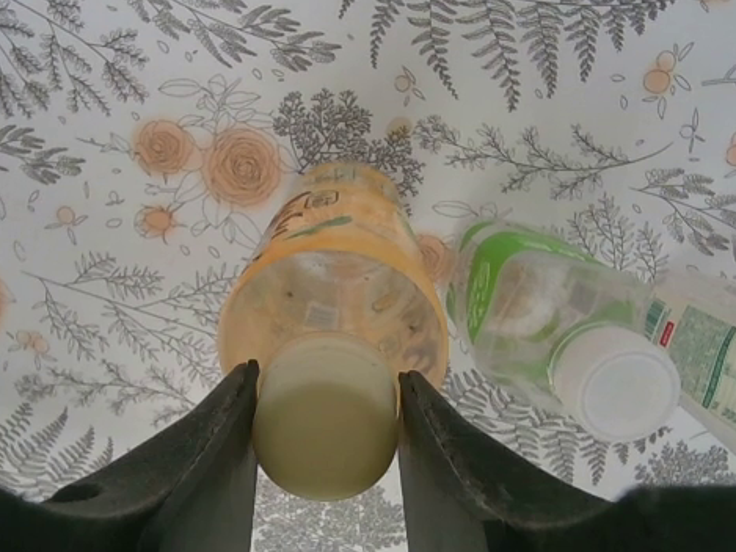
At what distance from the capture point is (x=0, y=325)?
0.334 m

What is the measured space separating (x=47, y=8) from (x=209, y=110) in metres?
0.091

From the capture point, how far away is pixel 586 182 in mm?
326

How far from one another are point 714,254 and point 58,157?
350 millimetres

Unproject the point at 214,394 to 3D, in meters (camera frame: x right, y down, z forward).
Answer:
(-0.030, 0.023, 0.120)

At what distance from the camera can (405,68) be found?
30.9 cm

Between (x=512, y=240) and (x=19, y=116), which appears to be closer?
(x=512, y=240)

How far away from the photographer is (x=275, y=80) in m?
0.308

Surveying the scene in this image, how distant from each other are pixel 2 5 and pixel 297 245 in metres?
0.242

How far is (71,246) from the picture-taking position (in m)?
0.325

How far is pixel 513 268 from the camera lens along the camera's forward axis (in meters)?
0.234

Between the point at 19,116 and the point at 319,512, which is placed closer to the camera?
the point at 19,116

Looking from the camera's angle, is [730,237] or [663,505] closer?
[663,505]

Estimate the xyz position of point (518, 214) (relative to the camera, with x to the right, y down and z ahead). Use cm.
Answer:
(7.8, -3.2, 32.9)

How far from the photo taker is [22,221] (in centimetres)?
32.1

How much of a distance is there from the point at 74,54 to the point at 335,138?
13.6 centimetres

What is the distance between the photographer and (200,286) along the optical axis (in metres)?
0.333

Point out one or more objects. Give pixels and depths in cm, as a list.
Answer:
- whitish cap (612,384): 18.1 cm
